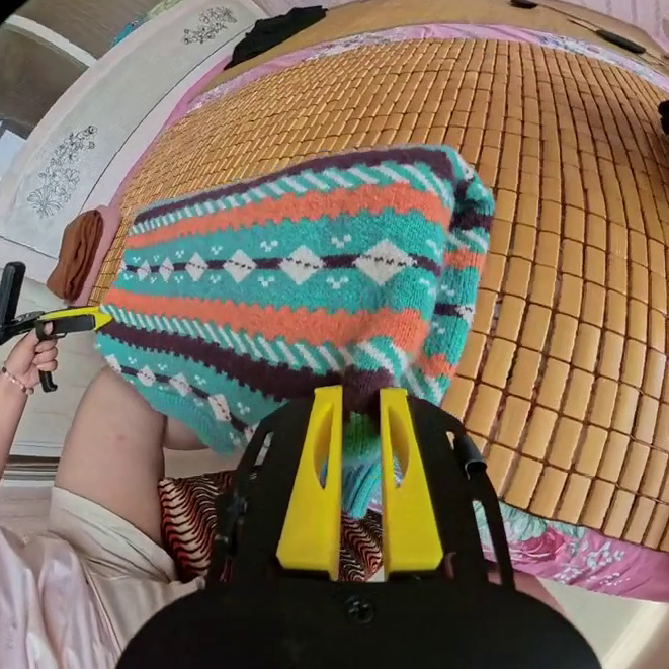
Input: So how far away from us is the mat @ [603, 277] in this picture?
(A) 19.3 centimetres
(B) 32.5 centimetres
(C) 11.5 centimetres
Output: (A) 19.3 centimetres
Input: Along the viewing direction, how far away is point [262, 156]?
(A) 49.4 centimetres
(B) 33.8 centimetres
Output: (A) 49.4 centimetres
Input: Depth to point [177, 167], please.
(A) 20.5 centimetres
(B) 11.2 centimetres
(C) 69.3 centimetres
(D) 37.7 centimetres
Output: (C) 69.3 centimetres
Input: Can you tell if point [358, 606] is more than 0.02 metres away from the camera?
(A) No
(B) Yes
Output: (B) Yes
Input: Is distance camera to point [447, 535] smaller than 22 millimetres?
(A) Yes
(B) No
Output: (B) No
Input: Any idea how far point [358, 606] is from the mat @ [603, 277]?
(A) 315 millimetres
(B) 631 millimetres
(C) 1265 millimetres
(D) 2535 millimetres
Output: (A) 315 millimetres
